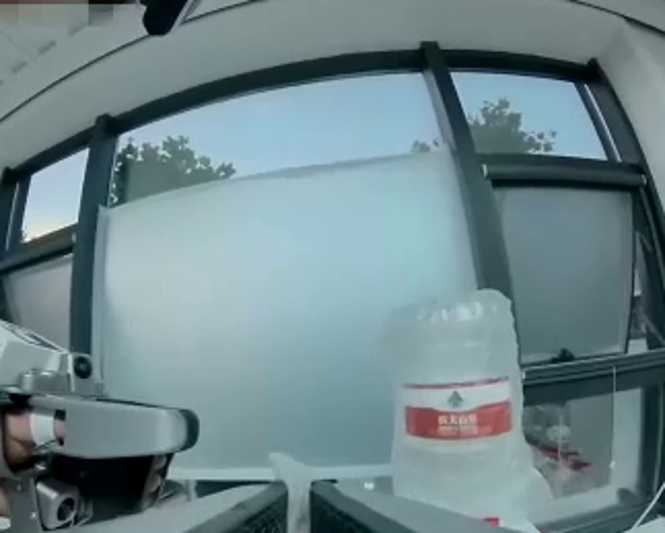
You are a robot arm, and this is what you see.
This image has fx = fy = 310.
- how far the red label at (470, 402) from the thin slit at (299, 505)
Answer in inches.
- roughly 19.8 in
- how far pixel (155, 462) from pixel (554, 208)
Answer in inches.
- roughly 61.7 in
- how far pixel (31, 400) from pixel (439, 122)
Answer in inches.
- roughly 62.3 in
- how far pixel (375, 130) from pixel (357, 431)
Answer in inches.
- roughly 50.5 in
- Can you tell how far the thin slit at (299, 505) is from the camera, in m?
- roughly 0.083 m
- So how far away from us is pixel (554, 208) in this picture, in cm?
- roughly 123.1 cm
